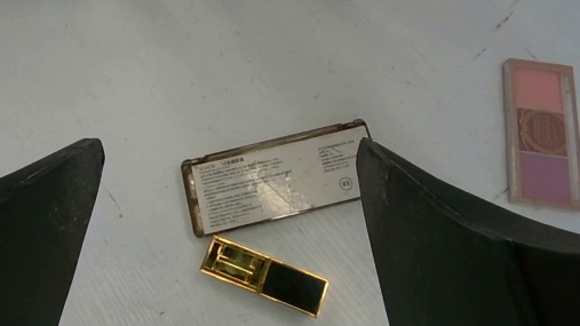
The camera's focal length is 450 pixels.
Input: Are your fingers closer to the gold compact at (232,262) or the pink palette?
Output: gold compact
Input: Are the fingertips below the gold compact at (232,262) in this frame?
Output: no
